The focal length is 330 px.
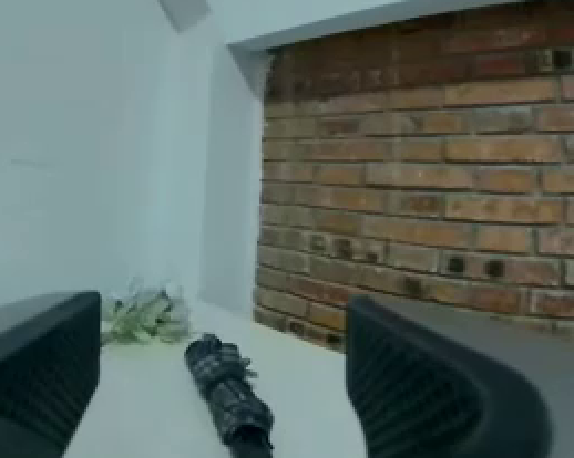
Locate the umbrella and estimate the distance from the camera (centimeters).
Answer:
(229, 392), 41.3 centimeters

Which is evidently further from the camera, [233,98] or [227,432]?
[233,98]

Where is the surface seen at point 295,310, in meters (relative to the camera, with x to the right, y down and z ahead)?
(0.026, 0.218, 0.923)

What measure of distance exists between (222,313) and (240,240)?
22.6 cm

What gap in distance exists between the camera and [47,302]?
7.5 centimetres

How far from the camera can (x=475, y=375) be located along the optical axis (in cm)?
5.8

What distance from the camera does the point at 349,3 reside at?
1.966 feet

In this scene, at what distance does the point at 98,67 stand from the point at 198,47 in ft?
0.90

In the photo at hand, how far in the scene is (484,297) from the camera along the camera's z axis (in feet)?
2.26

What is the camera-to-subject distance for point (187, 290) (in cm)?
84.4

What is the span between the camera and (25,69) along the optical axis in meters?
0.49

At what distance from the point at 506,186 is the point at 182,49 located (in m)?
0.85

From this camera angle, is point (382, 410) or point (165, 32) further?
point (165, 32)

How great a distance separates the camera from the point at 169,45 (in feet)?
2.58

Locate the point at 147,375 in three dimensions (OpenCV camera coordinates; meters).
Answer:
(-0.205, 0.238, 0.498)

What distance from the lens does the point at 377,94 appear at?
0.75 metres

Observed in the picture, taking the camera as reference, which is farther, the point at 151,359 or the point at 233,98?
the point at 233,98

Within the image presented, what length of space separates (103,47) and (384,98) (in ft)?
2.26
